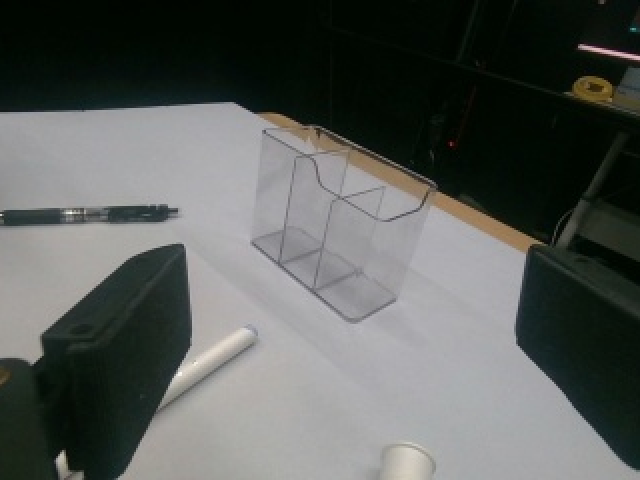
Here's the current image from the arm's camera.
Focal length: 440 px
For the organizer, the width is 13.1 centimeters.
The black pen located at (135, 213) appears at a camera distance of 37.8 centimeters.
